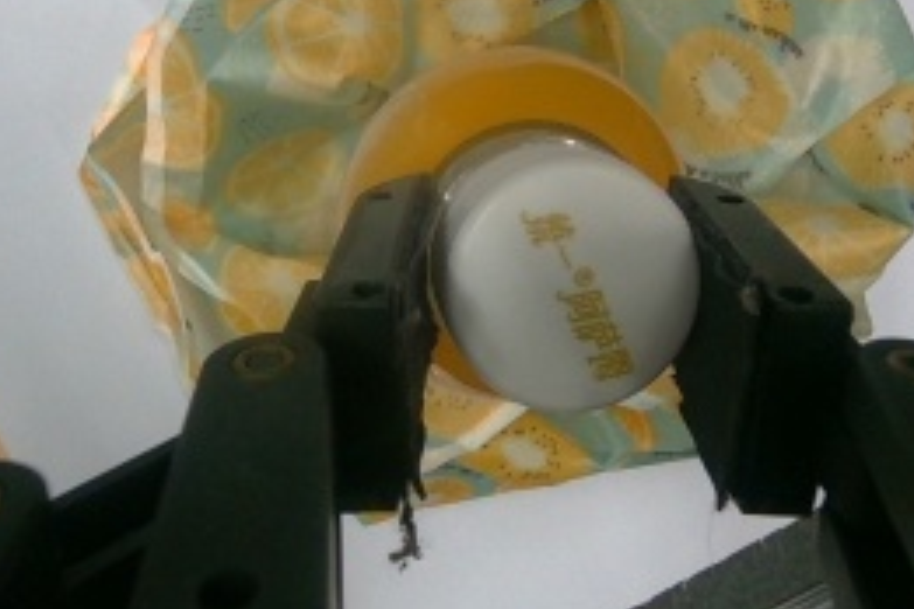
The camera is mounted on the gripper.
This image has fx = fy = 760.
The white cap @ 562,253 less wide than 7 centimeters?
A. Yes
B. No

A.

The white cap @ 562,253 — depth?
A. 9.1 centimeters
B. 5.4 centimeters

A.

